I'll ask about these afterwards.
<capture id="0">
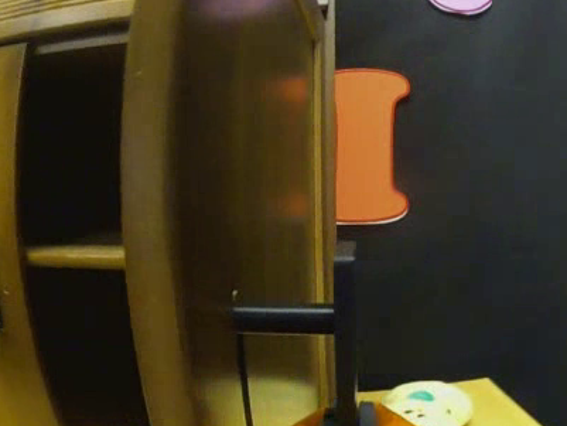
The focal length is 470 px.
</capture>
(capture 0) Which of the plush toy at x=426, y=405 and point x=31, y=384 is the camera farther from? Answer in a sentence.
The plush toy at x=426, y=405 is further.
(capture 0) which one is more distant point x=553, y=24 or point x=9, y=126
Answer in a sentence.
Point x=553, y=24 is further.
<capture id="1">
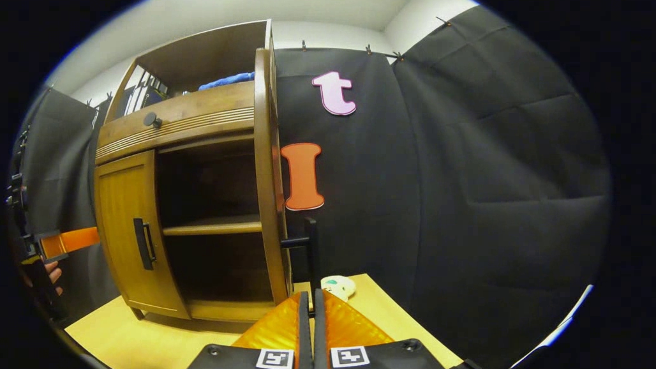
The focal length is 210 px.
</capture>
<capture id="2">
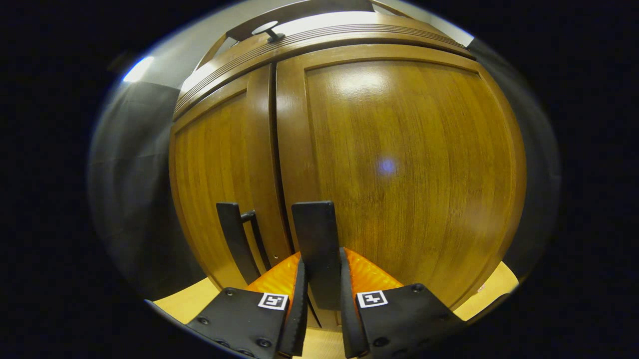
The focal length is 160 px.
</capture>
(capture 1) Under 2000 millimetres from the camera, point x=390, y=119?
Yep
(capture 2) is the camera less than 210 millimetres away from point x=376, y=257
Yep
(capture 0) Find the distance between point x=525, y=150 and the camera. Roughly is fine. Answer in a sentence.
It's about 828 millimetres away.
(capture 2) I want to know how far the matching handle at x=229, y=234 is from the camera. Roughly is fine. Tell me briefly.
Maybe 135 millimetres.
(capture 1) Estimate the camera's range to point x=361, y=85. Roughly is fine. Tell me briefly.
Looks like 997 millimetres.
